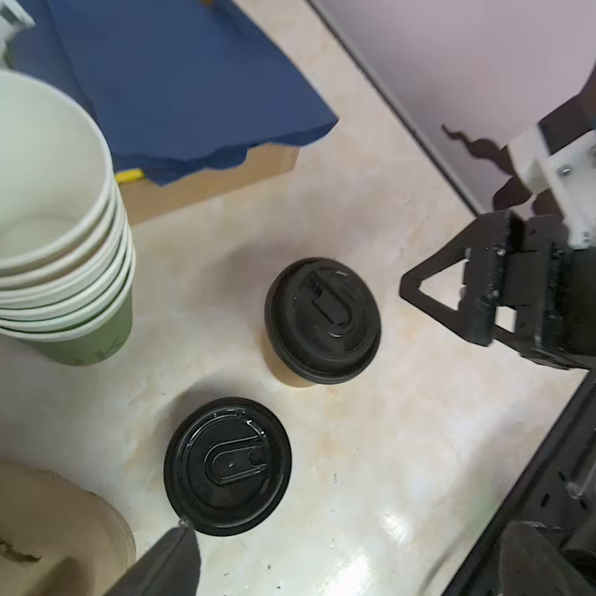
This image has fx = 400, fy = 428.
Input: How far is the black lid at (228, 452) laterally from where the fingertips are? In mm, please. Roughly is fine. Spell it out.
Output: Left eighty-nine millimetres
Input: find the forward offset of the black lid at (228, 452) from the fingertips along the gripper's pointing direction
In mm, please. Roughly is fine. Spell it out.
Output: One hundred seventy-five millimetres
